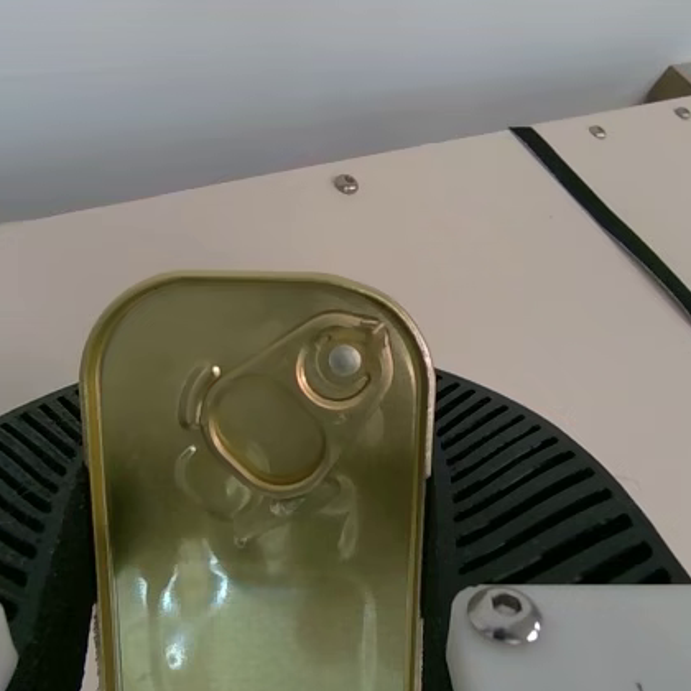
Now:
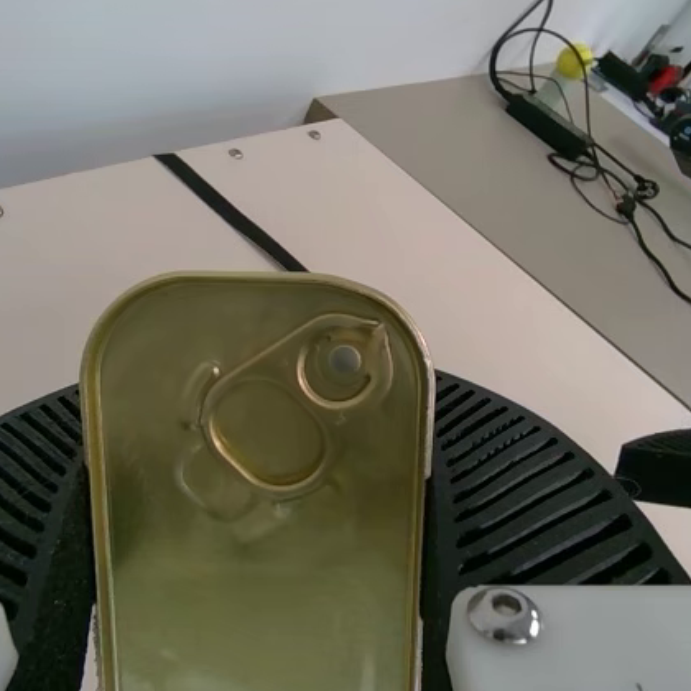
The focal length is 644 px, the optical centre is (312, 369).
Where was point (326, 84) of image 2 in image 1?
[690, 47]
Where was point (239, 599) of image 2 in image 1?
moved
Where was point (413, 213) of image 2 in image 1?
out of view
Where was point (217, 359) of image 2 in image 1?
moved
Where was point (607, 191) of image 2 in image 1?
out of view
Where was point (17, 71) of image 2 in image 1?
[385, 15]
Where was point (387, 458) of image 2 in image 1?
moved
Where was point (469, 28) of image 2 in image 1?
out of view
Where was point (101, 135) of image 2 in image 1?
[441, 97]
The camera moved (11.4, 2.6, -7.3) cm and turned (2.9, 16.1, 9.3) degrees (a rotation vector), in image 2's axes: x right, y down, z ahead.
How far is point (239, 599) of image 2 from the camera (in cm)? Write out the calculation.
Same point in image 1: it moved, so can't triangulate
Depth ≈ 11.0 cm
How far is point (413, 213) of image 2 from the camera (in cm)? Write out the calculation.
Same point in image 1: out of view, so can't triangulate
Depth ≈ 69.1 cm
